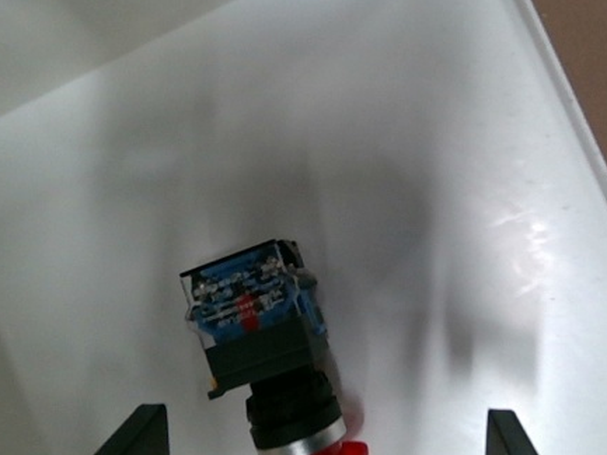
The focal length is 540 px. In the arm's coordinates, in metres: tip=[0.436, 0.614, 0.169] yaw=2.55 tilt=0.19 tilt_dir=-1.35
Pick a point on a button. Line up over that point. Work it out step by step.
Button: pixel (265, 371)
Where the gripper would land: (333, 419)
Gap right in the picture ≈ -0.019 m
Gap up in the picture ≈ 0.016 m
Picture right, in the arm's axes = (cos(yaw), sin(yaw)) = (cos(2.55), sin(2.55)) = (-0.830, 0.558)
Picture up, in the arm's axes = (-sin(yaw), cos(yaw)) = (-0.558, -0.830)
Move = gap right · picture right + gap up · picture up = -0.019 · (-0.830, 0.558) + 0.016 · (-0.558, -0.830) = (0.007, -0.024) m
Goal = tip + move = (0.436, 0.614) + (0.007, -0.024) = (0.443, 0.590) m
Length of the move = √(0.007² + (-0.024)²) = 0.025 m
Lined up before moving (within 0.02 m)? 0.025 ≥ 0.02, so no
